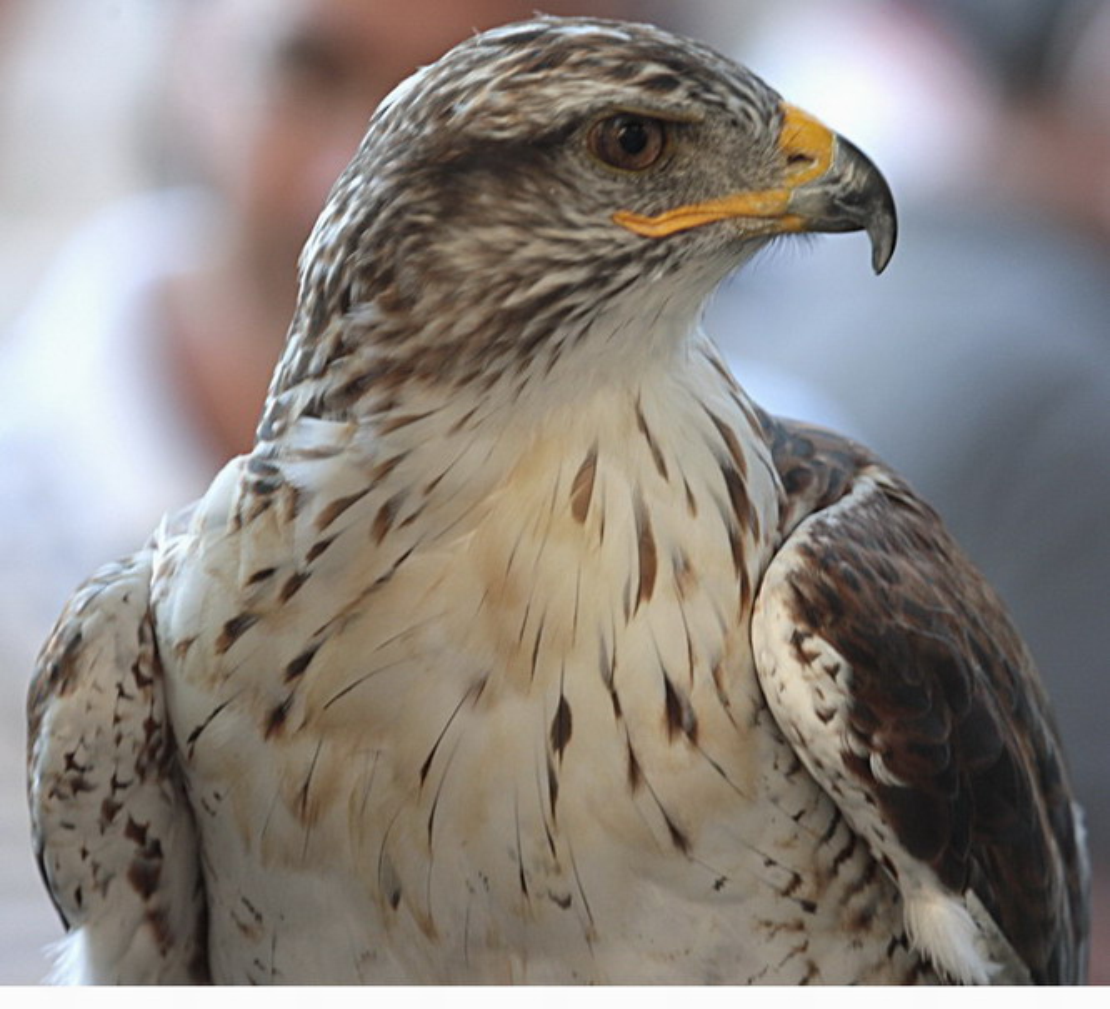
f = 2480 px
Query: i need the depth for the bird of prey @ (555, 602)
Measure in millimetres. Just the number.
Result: 459
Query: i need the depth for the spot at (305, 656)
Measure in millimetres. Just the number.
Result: 465
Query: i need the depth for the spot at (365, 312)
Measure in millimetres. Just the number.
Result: 444
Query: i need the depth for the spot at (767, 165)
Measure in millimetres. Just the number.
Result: 433
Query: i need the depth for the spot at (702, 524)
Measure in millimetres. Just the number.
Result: 468
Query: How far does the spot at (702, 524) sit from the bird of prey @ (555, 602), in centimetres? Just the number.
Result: 3.3
